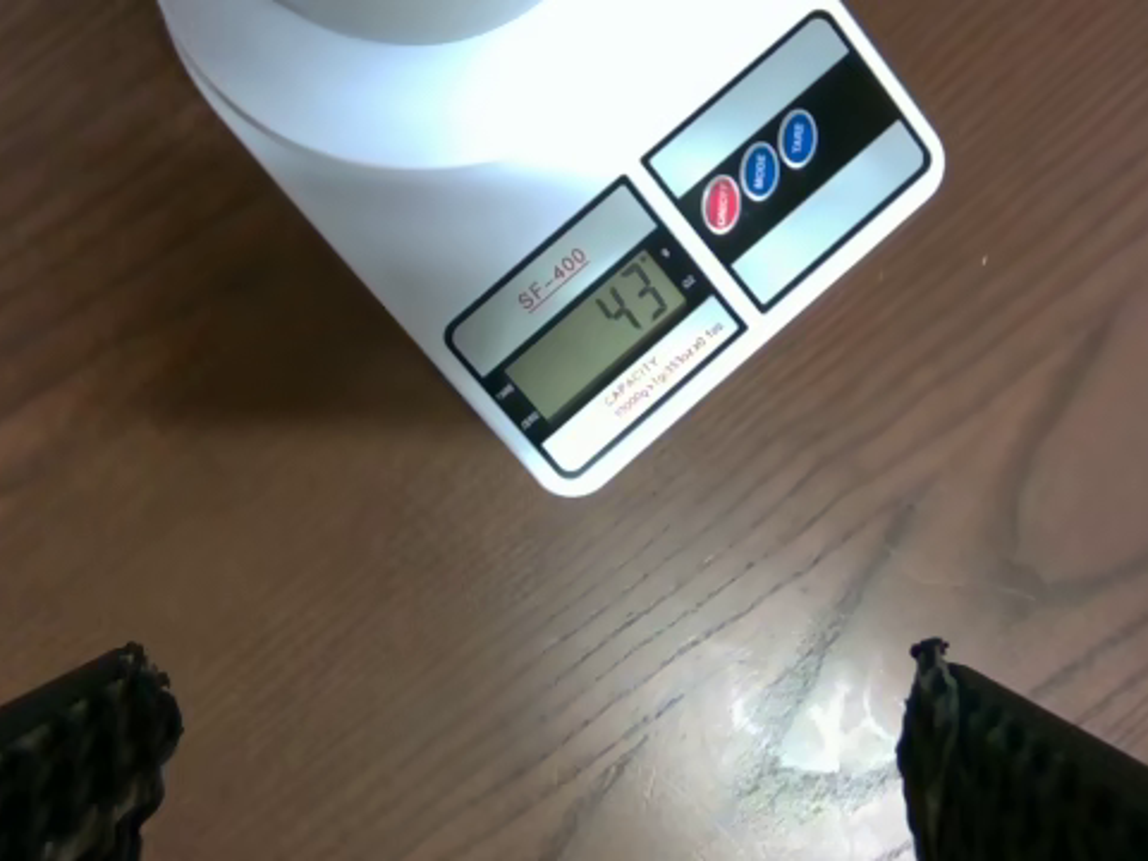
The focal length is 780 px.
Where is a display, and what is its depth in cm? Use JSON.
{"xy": [625, 309], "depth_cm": 21.7}
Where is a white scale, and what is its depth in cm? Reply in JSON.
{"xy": [599, 175], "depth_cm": 21.3}
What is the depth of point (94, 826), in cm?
8.3
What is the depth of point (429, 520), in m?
0.234
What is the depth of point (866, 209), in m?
0.221
